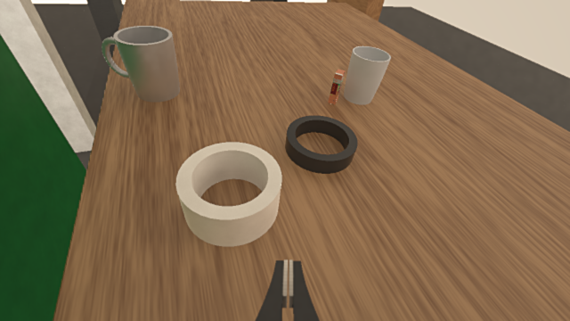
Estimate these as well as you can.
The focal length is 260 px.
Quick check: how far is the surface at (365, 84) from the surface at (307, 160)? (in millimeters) 204
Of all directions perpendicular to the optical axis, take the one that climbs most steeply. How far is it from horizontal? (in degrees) 46
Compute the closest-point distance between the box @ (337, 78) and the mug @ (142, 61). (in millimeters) 258
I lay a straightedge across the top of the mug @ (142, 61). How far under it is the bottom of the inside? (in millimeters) 86
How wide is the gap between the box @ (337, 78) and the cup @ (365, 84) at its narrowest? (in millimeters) 14
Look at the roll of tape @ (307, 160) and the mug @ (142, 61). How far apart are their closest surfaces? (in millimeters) 207
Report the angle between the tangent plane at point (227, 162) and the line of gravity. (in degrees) 0
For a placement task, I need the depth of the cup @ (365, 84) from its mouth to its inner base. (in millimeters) 75
